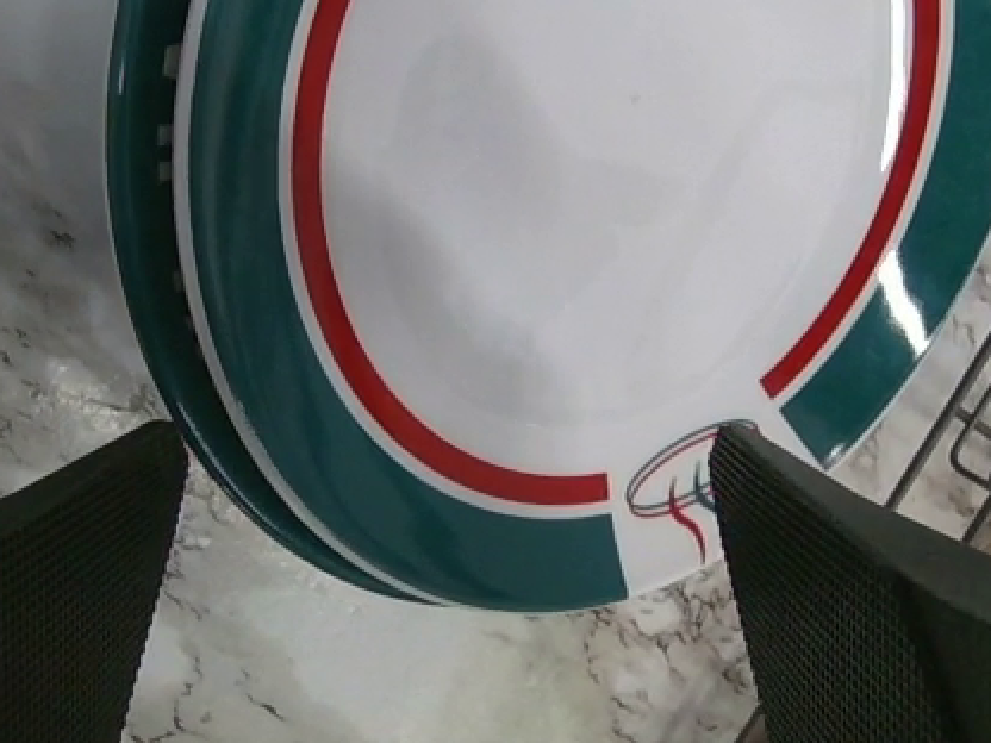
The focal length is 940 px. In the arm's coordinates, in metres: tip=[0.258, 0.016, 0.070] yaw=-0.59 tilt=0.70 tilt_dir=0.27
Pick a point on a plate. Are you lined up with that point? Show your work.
Plate: pixel (608, 70)
Spot straight below the gripper: (382, 384)
Error right in the image ≈ 0.051 m
Error up in the image ≈ 0.052 m
Image right, in the arm's axes = (cos(yaw), sin(yaw)) = (cos(-0.59), sin(-0.59)) = (0.831, -0.556)
Image up, in the arm's axes = (-sin(yaw), cos(yaw)) = (0.556, 0.831)
Move = error right × image right + error up × image up = 0.051 × (0.831, -0.556) + 0.052 × (0.556, 0.831) = (0.071, 0.015) m
Target = tip + move = (0.258, 0.016) + (0.071, 0.015) = (0.329, 0.031) m
Length of the move = √(0.071² + 0.015²) = 0.073 m
Lined up (within 0.02 m)? 0.073 ≥ 0.02, so no
